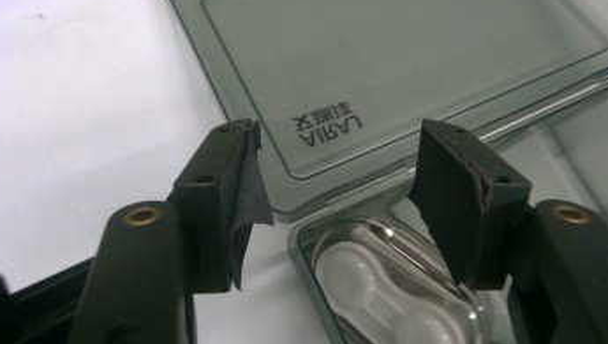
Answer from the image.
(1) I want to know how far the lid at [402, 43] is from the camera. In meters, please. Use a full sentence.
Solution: The camera's distance to the lid at [402, 43] comes out to 0.192m.
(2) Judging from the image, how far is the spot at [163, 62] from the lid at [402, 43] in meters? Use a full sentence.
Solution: The real-world distance between the spot at [163, 62] and the lid at [402, 43] is approximately 0.116m.
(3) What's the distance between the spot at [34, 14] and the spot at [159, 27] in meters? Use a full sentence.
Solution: The real-world distance between the spot at [34, 14] and the spot at [159, 27] is approximately 0.054m.
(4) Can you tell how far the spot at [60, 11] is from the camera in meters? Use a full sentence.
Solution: The distance from the camera to the spot at [60, 11] is 0.178m.
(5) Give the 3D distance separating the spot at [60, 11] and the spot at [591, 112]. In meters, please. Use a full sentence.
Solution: The real-world distance between the spot at [60, 11] and the spot at [591, 112] is approximately 0.242m.
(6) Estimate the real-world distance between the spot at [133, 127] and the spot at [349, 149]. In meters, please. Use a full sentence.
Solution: The segment joining the spot at [133, 127] and the spot at [349, 149] has a length of 0.092m.
